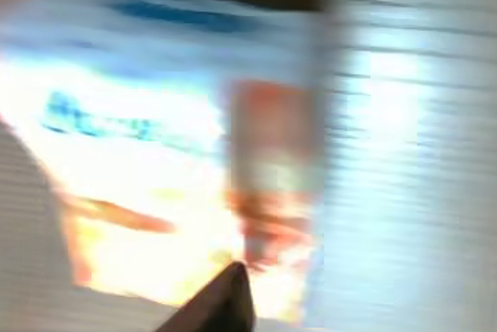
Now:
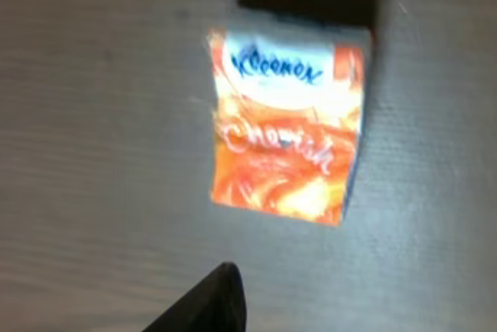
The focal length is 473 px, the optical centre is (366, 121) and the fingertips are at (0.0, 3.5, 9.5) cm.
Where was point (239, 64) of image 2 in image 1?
[39, 116]
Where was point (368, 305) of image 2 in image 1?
out of view
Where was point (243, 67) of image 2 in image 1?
[48, 121]
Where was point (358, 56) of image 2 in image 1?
[286, 99]
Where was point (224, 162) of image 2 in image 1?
[81, 237]
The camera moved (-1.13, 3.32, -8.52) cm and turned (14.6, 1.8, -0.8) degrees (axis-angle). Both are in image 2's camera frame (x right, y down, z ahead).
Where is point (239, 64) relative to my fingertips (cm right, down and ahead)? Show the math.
In image 1: (39, 116)
Lens distortion: small
With the camera's turn undone = (39, 116) rotated by (-14.6, -1.8, 0.8) degrees = (6, 235)
Disparity in x = 6 - 239 = -233 px
Pixels from centre = 6 - 366 = -360 px
Depth = (focal length × move right - pixels from centre × move ahead) / disparity = (473 × (-1.13) - (-360) × (-8.52)) / (-233) = (-534.49 - 3067.2) / (-233) = -3601.69 / (-233) = 15.5 cm
Right of the camera = (x - centre x) × depth / focal length = (239 - 366) × 15.5 / 473 = -4.2 cm
Down from the camera = (y - centre y) × depth / focal length = (64 - 121) × 15.5 / 473 = -1.9 cm
Offset = (right, down, depth) - fingertips = (-4.2, -1.9, 15.5) - (0.0, 3.5, 9.5) = (-4.2, -5.4, 6.0) cm
Is that point where the fingertips would close? no
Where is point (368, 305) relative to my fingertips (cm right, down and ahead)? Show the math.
In image 1: out of view, so can't triangulate
Estimated depth ≈ 24.4 cm
Right of the camera = (x - centre x) × depth / focal length = (368 - 366) × 24.4 / 473 = 0.1 cm
Down from the camera = (y - centre y) × depth / focal length = (305 - 121) × 24.4 / 473 = 9.5 cm
Offset = (right, down, depth) - fingertips = (0.1, 9.5, 24.4) - (0.0, 3.5, 9.5) = (0.1, 6.0, 14.9) cm
Is that point where the fingertips would close? no
